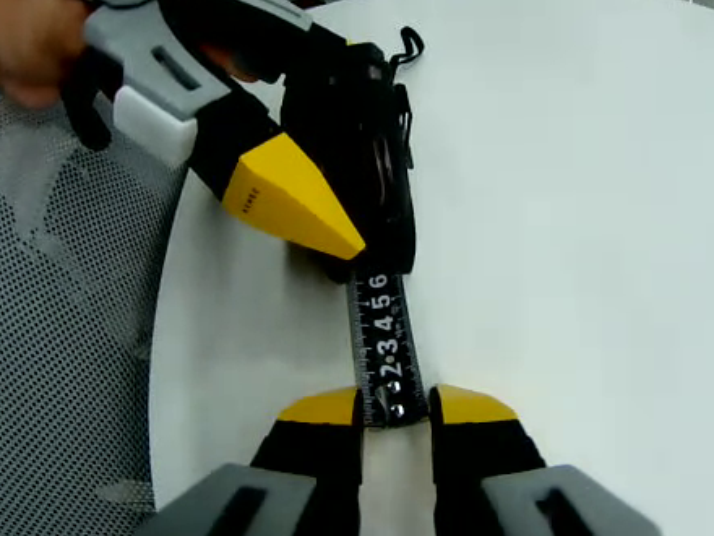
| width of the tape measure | 2.3 cm |
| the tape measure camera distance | 12.8 cm |
